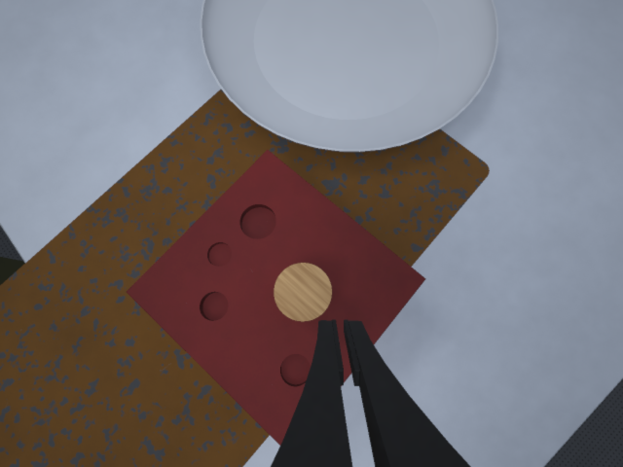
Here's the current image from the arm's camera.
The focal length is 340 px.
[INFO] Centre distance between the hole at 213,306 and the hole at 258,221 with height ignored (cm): 6.1cm
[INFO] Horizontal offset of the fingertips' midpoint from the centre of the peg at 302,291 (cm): 2.2cm
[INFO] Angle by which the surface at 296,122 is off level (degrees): 21°
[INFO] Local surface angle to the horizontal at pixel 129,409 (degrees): 0°
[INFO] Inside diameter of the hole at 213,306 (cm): 1.8cm
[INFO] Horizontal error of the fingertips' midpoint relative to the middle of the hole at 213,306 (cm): 7.3cm
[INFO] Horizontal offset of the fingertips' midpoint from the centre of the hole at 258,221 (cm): 8.0cm
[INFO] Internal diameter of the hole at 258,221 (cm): 2.4cm
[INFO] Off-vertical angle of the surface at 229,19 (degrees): 66°
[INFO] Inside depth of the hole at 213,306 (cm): 0.7cm
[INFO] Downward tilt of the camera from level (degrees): 76°
